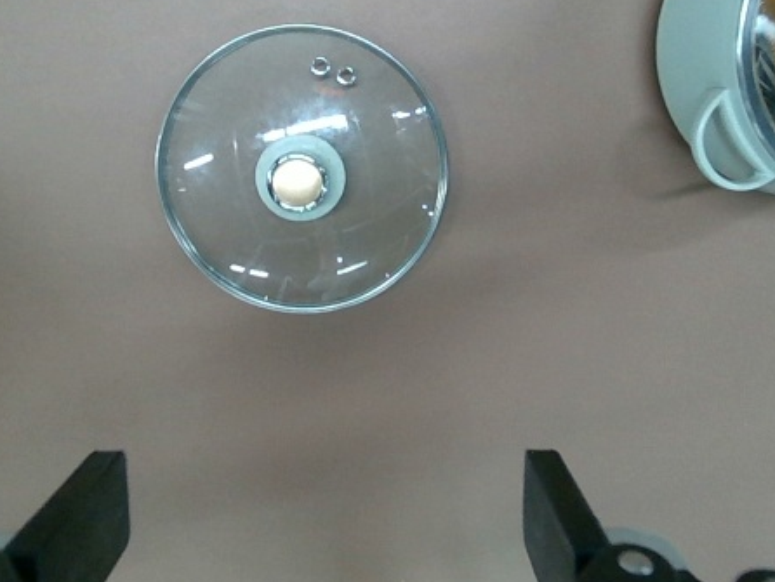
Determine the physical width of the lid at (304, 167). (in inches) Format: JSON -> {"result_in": 9.4}
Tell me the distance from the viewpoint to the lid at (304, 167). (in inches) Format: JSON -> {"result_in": 19.9}
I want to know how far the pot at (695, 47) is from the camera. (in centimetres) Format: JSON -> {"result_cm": 46.5}
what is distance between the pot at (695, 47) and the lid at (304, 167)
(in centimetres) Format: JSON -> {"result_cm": 29.0}
